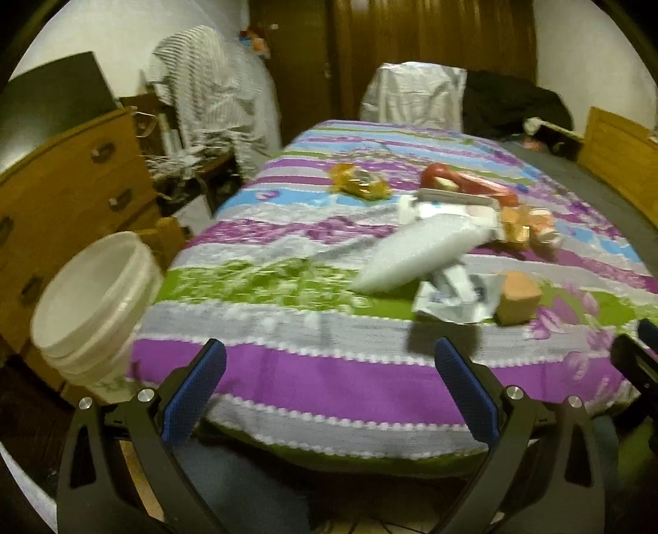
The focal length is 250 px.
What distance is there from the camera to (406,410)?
0.148 meters

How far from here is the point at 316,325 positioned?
0.649ft

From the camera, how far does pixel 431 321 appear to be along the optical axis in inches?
7.66

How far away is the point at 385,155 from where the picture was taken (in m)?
0.600

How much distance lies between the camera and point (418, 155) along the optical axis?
654 mm

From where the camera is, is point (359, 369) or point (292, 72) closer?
point (359, 369)

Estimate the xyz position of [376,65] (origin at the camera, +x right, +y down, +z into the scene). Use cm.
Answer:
(37.7, -170.9, 154.2)

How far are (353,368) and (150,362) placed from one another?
183 mm

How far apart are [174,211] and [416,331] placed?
3.476 feet

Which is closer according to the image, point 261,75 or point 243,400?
point 243,400

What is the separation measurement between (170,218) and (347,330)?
30.7cm

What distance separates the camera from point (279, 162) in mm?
570

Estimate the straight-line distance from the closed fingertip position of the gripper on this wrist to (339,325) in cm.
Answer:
6.8

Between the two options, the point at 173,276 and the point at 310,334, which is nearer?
the point at 310,334

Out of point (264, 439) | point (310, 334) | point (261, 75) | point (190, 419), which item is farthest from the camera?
point (261, 75)

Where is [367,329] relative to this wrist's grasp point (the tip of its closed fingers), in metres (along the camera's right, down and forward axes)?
(0.029, 0.011, 0.063)

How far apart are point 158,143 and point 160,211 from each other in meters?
0.566

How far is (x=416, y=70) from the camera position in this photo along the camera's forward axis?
1241 mm

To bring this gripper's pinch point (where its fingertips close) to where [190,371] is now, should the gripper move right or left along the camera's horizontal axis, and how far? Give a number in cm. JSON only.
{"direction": "left", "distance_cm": 5.3}

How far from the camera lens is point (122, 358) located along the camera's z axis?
8.10 inches

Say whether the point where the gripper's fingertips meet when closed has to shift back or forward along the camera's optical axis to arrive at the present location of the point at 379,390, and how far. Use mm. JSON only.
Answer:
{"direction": "forward", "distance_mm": 28}

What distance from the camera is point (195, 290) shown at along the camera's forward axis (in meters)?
0.222

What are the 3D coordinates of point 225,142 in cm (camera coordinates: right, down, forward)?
(-57.2, -70.2, 115.2)

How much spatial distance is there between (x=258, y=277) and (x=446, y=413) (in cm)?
19.8

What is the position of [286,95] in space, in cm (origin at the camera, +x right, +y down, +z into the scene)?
(-47.3, -183.6, 212.6)

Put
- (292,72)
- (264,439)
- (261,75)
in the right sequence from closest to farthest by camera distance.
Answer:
(264,439)
(261,75)
(292,72)

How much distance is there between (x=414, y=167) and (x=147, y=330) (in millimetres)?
602
